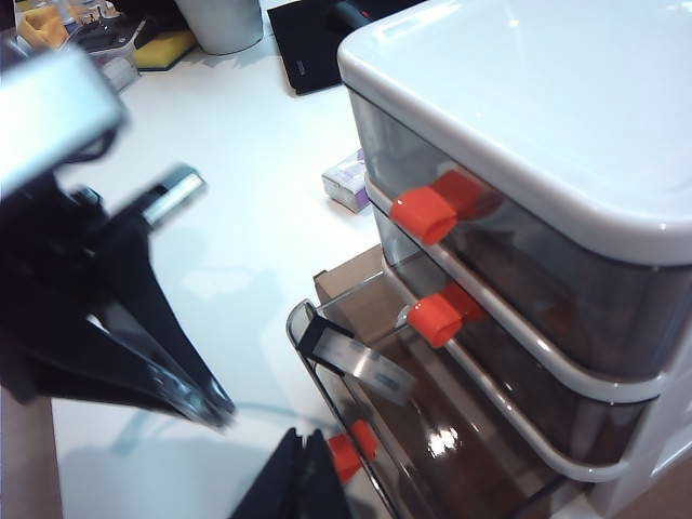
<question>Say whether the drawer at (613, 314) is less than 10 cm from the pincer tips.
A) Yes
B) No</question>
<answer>A)</answer>
